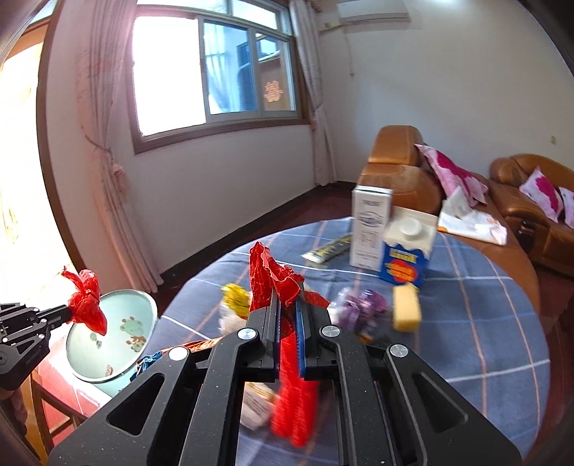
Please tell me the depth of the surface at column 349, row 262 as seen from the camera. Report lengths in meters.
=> Somewhere near 0.368 m.
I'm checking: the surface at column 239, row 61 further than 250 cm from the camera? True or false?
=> False
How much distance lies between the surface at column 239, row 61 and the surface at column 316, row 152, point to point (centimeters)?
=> approx 132.4 cm
